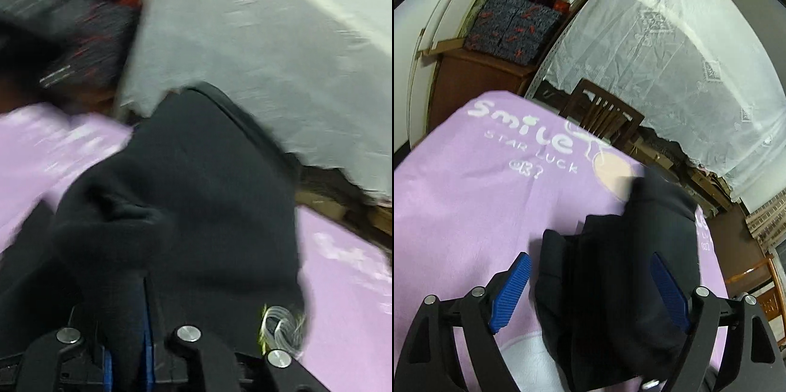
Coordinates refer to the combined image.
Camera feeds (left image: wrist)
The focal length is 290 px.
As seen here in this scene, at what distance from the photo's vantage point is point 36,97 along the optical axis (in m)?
0.096

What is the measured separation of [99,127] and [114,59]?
0.766 meters

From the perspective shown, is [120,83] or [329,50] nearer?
[329,50]

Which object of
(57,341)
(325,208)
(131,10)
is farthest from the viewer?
(325,208)

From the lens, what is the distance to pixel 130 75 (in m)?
0.984

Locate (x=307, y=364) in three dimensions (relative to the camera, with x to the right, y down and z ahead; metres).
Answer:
(0.124, 0.163, 0.245)

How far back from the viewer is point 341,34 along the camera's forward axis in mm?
883

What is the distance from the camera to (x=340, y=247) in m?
0.534

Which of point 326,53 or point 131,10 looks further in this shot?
point 131,10

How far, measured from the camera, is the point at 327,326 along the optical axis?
0.314 metres

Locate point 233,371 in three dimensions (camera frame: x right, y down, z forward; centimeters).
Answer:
(1.2, 4.5, 6.6)

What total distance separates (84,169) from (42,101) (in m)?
0.295

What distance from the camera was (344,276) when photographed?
0.451 meters

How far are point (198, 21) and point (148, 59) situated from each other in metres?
0.229

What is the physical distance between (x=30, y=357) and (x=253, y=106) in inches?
41.34

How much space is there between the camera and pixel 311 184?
117.0cm

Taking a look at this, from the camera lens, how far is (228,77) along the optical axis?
971 mm

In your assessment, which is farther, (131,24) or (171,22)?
(131,24)

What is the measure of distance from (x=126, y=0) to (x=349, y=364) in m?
1.450

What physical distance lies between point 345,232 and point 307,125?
554 mm

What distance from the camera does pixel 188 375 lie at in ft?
0.223

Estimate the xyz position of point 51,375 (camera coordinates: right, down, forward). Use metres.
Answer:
(-0.033, 0.045, 0.055)

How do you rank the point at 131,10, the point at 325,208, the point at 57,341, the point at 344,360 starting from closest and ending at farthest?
1. the point at 57,341
2. the point at 344,360
3. the point at 131,10
4. the point at 325,208
